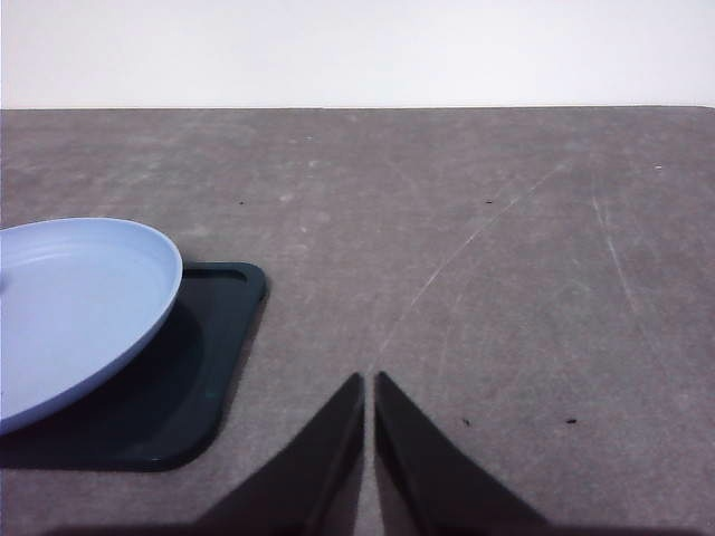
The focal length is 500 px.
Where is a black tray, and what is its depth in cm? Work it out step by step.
Location: (152, 418)
Endpoints: (75, 468), (264, 292)
Size in the image = sqrt((264 - 75)**2 + (468 - 292)**2) = 258 px
Physical size ~ 14.3 cm
Distance from the camera = focal length * physical size / size in the image = 500 * 14.3 / 258 = 27.7 cm
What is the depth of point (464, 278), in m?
0.362
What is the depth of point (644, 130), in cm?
61.9
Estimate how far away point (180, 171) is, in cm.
52.3
